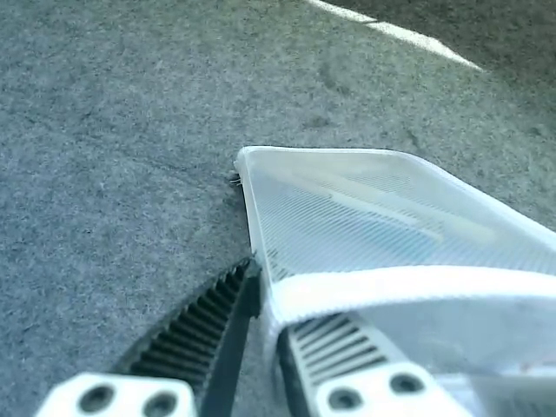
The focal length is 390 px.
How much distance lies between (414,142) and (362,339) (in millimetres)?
244

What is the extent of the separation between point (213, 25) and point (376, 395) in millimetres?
331

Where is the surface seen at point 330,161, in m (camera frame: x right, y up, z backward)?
(0.038, 0.033, -0.283)

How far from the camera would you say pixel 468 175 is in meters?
0.30

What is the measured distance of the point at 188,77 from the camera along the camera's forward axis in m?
0.32

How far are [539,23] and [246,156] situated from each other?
310 mm

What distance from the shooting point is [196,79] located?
31.6 centimetres

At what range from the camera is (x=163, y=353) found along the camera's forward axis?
91 millimetres

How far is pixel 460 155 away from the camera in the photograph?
12.11 inches

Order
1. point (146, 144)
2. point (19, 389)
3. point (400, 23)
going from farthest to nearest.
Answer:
1. point (400, 23)
2. point (146, 144)
3. point (19, 389)

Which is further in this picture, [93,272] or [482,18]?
[482,18]

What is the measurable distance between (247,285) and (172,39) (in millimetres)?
274

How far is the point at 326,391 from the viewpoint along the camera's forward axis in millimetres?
76

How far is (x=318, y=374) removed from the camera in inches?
3.40

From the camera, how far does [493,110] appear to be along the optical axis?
0.33 meters

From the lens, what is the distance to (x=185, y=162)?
29.1 cm

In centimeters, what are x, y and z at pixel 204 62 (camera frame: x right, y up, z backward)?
(-5.9, 11.8, -32.2)

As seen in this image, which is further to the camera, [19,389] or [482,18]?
[482,18]

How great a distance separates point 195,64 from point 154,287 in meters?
0.18

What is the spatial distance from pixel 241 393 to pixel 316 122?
0.20m

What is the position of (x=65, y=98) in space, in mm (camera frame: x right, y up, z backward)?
(-162, 83, -302)

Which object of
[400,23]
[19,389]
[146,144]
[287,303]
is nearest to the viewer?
[287,303]

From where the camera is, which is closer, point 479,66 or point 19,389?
point 19,389
